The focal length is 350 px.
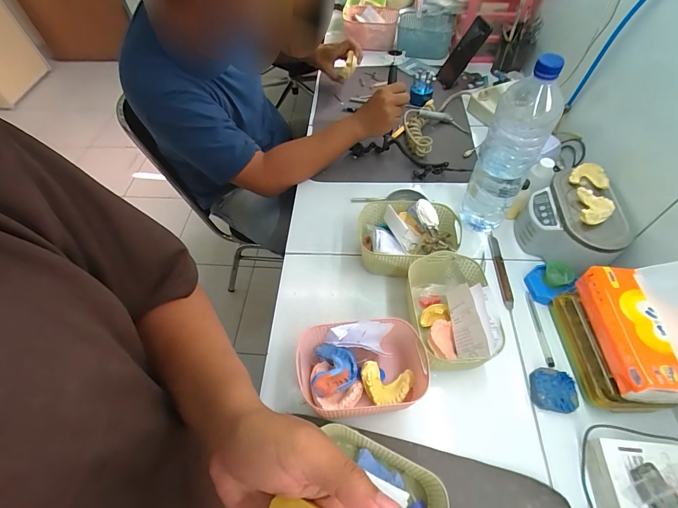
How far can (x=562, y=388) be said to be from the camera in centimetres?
49.4

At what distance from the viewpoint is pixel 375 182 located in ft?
2.548

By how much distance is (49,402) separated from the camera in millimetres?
185

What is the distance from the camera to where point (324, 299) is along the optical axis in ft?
2.032

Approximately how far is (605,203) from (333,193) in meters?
0.491

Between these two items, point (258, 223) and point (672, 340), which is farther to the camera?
point (258, 223)

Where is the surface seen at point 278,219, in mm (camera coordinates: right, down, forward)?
(-147, -84, 839)

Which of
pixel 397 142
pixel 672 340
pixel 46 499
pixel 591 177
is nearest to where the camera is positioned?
pixel 46 499

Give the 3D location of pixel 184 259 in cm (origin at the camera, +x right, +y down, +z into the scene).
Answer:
(-14.4, 0.5, 32.2)

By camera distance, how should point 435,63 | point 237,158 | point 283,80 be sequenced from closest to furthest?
point 237,158, point 435,63, point 283,80

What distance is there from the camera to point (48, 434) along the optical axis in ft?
0.596

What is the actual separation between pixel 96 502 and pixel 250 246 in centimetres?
100.9

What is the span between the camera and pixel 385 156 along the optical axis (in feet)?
2.675

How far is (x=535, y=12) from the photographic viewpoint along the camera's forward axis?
841 mm

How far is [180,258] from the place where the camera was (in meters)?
0.321

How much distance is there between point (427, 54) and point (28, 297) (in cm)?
109.9

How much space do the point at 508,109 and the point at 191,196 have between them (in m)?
0.894

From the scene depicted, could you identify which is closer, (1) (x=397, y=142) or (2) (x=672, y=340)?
(2) (x=672, y=340)

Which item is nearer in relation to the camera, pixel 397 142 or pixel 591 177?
pixel 591 177

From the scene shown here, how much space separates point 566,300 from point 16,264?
64.8 centimetres

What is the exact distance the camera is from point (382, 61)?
1.013 m

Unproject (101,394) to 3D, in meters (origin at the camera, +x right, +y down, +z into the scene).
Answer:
(-0.146, 0.087, 0.212)

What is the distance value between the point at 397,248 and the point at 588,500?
0.419 m
